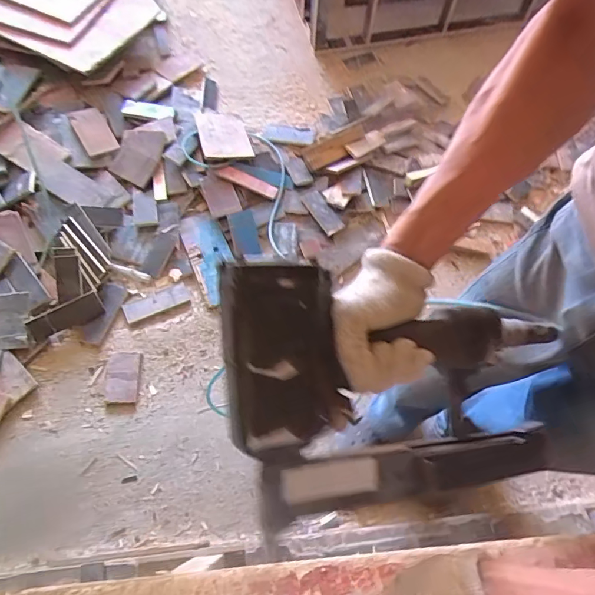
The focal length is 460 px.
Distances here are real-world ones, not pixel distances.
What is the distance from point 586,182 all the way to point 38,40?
1527 mm

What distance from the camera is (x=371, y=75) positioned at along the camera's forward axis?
5.973 ft

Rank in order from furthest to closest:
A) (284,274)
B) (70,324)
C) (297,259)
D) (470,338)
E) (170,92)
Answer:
(170,92)
(297,259)
(70,324)
(470,338)
(284,274)

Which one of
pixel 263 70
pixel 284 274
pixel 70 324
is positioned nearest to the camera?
pixel 284 274

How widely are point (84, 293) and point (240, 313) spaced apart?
43.31 inches

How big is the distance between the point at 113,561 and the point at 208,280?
0.733 meters

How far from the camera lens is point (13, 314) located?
4.019 ft

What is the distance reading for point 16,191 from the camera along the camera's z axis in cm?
132.1

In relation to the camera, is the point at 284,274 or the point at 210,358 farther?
the point at 210,358

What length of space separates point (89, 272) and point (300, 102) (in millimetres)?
996

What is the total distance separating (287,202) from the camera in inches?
58.74

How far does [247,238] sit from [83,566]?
0.921m

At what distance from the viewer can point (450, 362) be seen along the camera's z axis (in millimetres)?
422

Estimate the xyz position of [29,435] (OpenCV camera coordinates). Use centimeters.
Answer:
(-66.2, 34.1, 114.3)

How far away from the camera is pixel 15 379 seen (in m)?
1.186

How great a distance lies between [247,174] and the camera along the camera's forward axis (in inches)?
58.53

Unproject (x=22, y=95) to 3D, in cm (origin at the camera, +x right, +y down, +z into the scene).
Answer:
(-85.4, -62.5, 143.4)

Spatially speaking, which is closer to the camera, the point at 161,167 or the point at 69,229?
the point at 69,229

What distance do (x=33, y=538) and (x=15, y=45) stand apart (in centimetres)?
135.1

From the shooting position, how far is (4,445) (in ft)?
3.679

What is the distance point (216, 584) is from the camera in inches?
19.98

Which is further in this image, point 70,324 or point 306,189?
point 306,189

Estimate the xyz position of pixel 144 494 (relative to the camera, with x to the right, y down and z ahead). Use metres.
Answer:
(-0.371, 0.479, 1.124)
